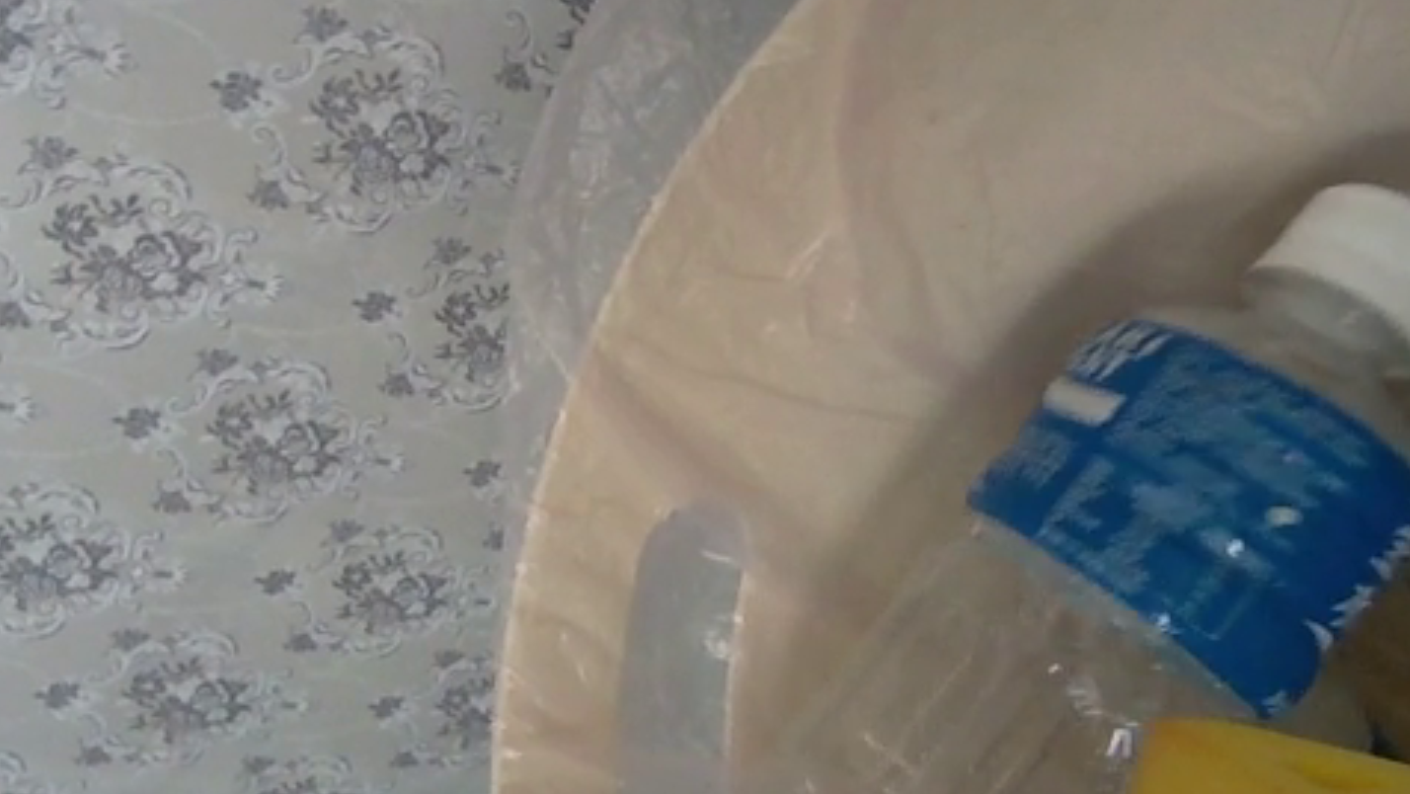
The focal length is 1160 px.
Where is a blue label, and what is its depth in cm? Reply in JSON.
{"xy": [1201, 484], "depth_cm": 18.8}
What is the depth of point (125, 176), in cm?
34.5
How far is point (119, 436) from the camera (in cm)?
38.3
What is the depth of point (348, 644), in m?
0.460
